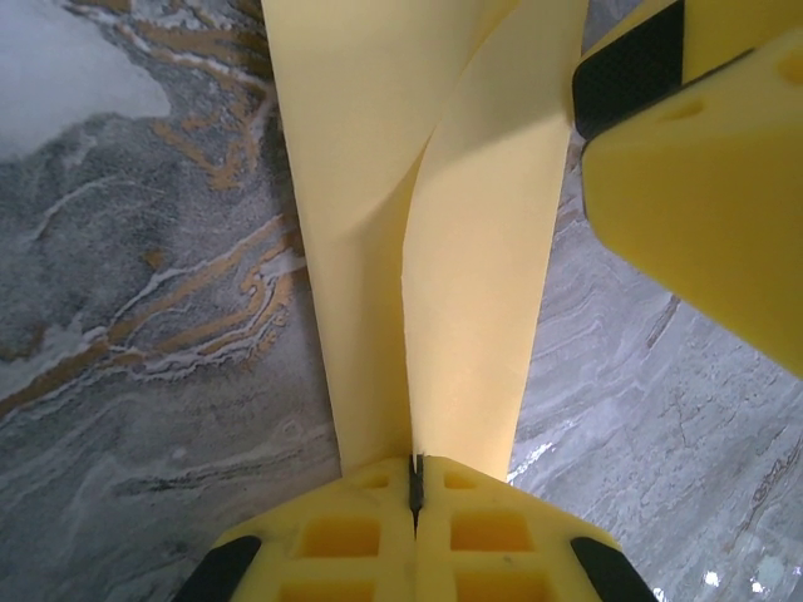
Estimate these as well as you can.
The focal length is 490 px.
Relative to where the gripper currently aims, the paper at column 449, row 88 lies 1 centimetre right and 7 centimetres up.
